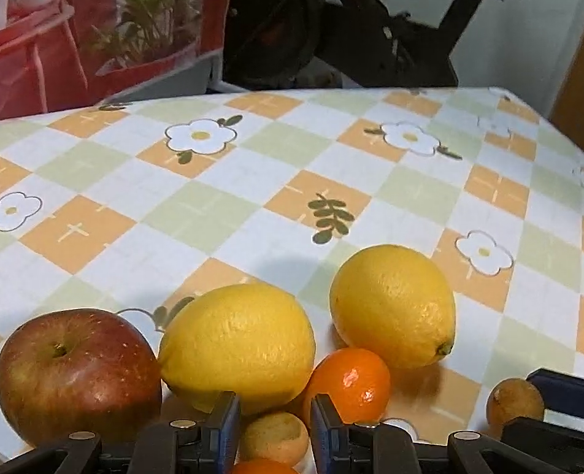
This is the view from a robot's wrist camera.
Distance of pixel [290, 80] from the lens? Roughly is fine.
Its depth is about 55in.
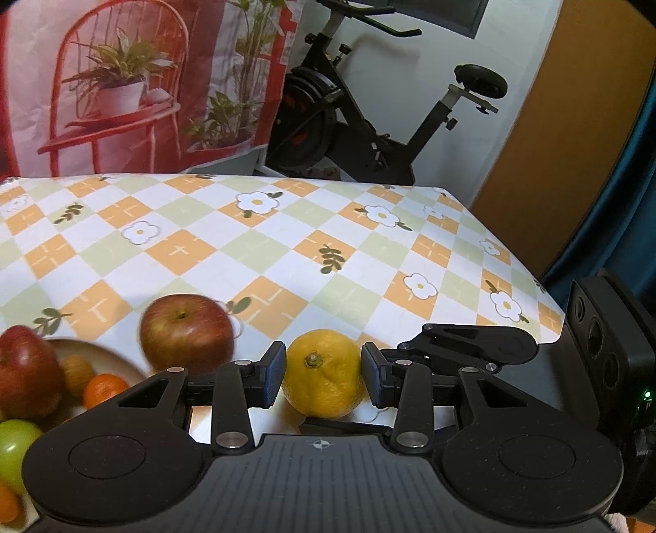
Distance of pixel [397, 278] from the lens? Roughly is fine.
Its depth is about 13in.
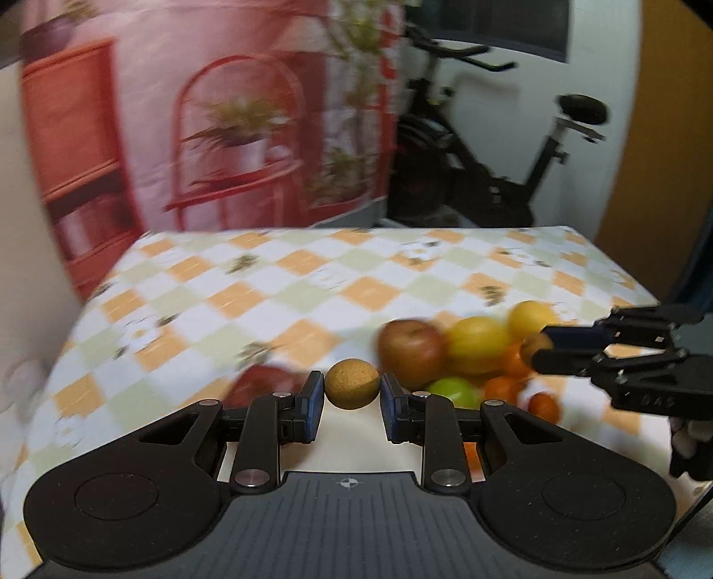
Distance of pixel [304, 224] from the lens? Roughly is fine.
Its depth is about 45in.
